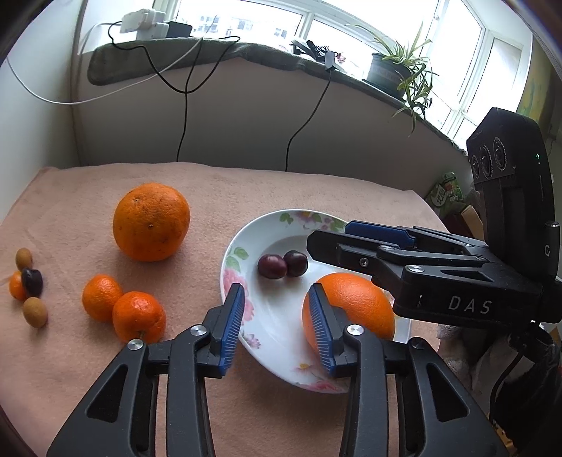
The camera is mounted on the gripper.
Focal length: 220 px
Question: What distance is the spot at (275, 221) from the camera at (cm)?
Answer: It's about 21.1 cm away.

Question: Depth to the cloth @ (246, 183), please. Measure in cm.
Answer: Roughly 28.9 cm.

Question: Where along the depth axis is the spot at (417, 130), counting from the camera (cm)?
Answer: 49.4 cm from the camera.

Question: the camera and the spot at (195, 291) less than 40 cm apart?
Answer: yep

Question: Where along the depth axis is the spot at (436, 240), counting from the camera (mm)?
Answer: The spot at (436, 240) sits about 118 mm away.

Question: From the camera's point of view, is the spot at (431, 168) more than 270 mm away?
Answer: yep

